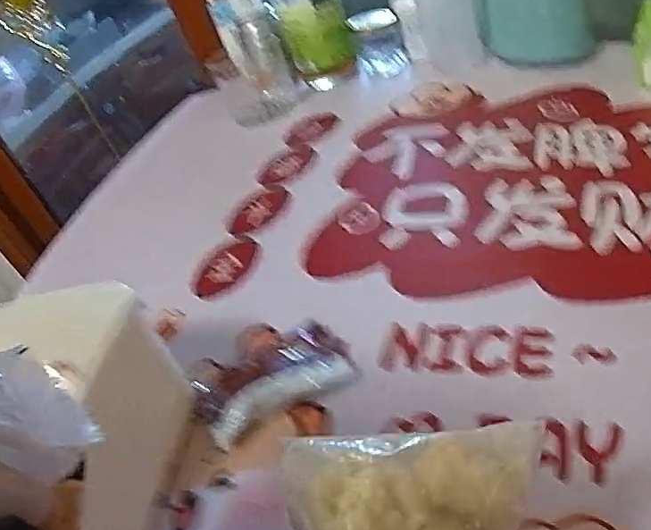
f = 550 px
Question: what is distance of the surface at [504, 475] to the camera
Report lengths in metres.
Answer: The depth of the surface at [504, 475] is 0.101 metres.

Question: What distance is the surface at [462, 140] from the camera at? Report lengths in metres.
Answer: From the viewpoint of this photo, the surface at [462, 140] is 0.449 metres away.

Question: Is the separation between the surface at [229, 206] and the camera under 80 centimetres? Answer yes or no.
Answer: yes

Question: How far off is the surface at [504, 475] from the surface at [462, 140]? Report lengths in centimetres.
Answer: From the surface at [462, 140] to the surface at [504, 475] it is 38.7 centimetres.

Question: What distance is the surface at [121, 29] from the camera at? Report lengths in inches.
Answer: The surface at [121, 29] sits 66.3 inches from the camera.

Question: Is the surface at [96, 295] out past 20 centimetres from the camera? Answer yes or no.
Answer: yes

